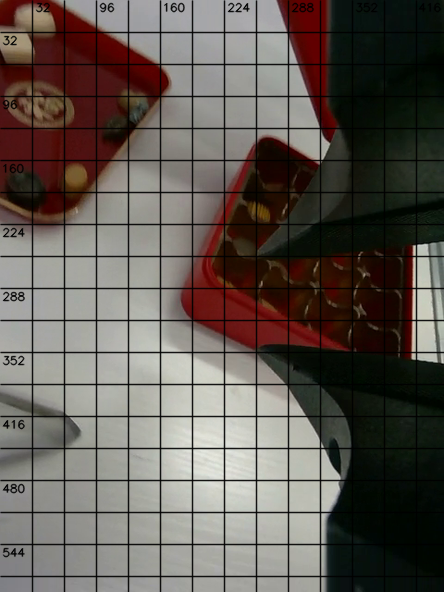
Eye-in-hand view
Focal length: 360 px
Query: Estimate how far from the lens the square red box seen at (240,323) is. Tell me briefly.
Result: Approximately 271 mm.
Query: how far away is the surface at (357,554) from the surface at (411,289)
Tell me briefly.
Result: Roughly 336 mm in a straight line.
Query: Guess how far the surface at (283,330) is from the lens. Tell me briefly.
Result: Roughly 262 mm.
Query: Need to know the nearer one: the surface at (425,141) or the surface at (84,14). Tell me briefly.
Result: The surface at (425,141) is the nearer one.
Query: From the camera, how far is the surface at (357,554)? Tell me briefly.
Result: 32 mm.
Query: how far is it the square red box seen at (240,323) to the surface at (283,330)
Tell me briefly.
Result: Approximately 32 mm.
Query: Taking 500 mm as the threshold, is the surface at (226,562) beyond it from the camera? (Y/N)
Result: N
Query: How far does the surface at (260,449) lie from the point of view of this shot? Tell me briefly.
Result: It's roughly 267 mm from the lens.
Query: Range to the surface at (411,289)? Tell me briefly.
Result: Roughly 327 mm from the viewpoint.
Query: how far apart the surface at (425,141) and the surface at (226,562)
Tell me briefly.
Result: ~263 mm
